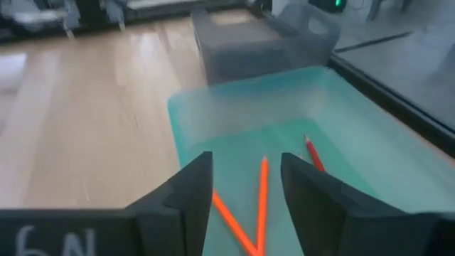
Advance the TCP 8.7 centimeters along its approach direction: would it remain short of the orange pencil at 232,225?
No.
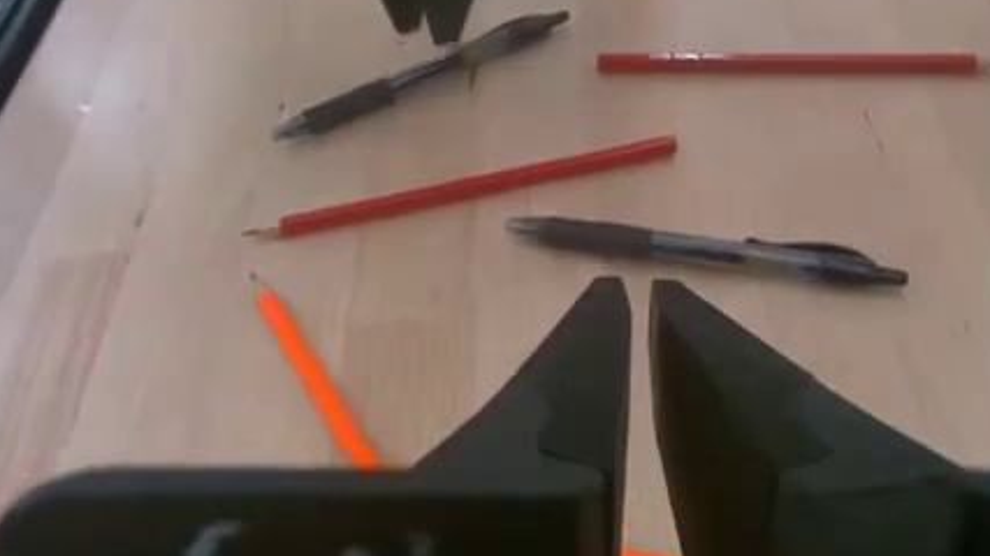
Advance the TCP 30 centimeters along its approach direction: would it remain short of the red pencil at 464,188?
No.
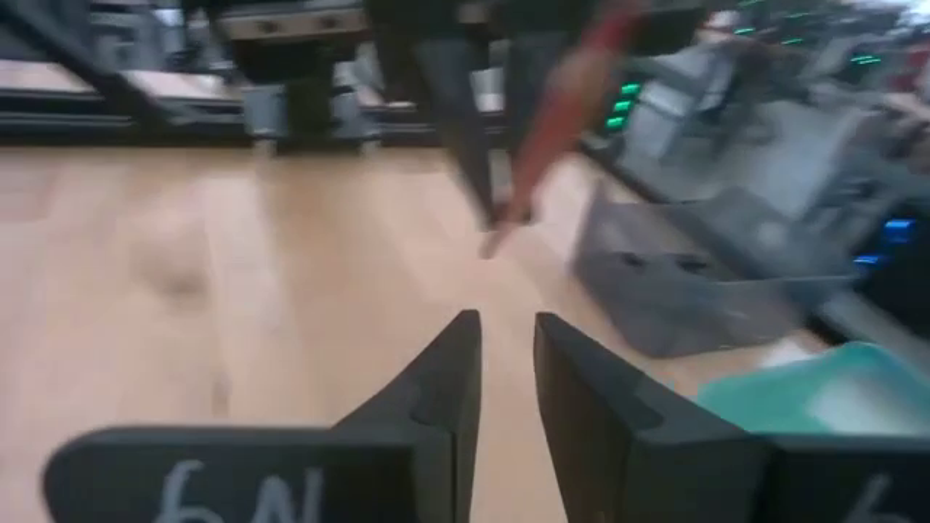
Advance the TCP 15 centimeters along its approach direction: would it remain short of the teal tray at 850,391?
Yes.
